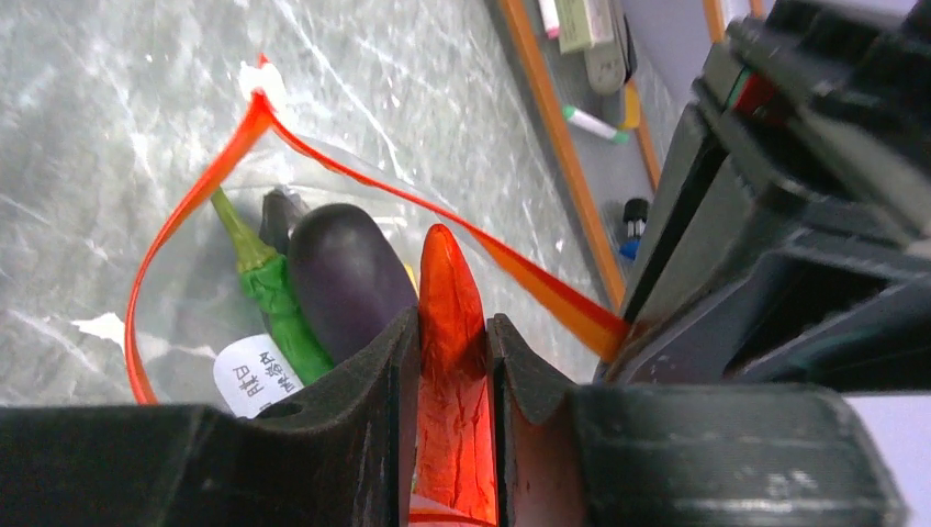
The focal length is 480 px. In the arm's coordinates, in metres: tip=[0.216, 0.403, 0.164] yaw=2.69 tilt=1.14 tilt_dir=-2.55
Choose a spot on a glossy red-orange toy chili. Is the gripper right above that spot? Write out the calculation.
Glossy red-orange toy chili: pixel (450, 384)
Going straight down, the gripper lands at: (455, 321)
Gap right in the picture ≈ -0.010 m
Gap up in the picture ≈ -0.017 m
Picture right, in the arm's axes = (cos(yaw), sin(yaw)) = (cos(2.69), sin(2.69)) = (-0.900, 0.436)
Picture up, in the arm's axes = (-sin(yaw), cos(yaw)) = (-0.436, -0.900)
Move = gap right × picture right + gap up × picture up = -0.010 × (-0.900, 0.436) + (-0.017) × (-0.436, -0.900) = (0.016, 0.011) m
Target = tip + move = (0.216, 0.403) + (0.016, 0.011) = (0.232, 0.414) m
Distance to move = √(0.016² + 0.011²) = 0.019 m
Lined up (within 0.02 m)? 0.019 < 0.02, so yes
